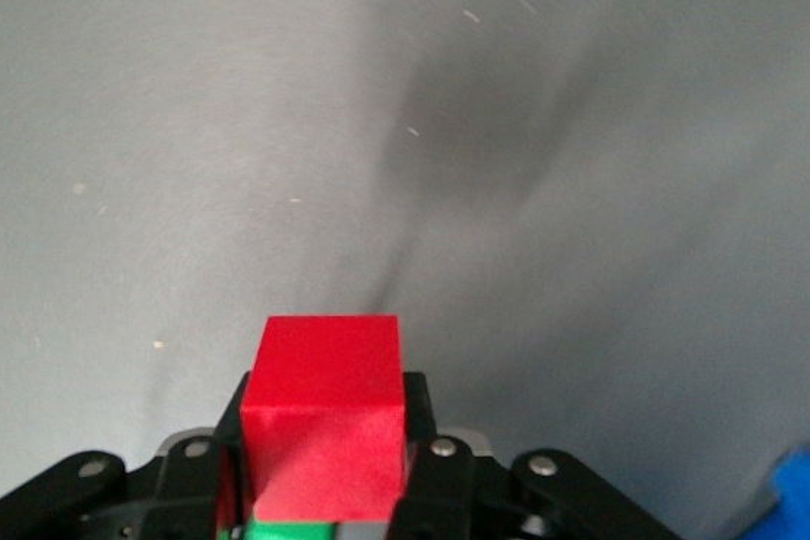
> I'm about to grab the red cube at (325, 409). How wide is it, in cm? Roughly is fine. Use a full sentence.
From the image, the width of the red cube at (325, 409) is estimated at 3 cm.
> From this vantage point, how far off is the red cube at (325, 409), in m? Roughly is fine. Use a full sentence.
From the lens, the red cube at (325, 409) is about 0.12 m away.
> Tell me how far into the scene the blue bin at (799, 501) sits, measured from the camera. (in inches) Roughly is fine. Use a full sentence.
The camera sees the blue bin at (799, 501) at a depth of 10 in.
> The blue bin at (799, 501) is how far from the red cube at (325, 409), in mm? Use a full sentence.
The direct distance between the red cube at (325, 409) and the blue bin at (799, 501) works out to 250 mm.
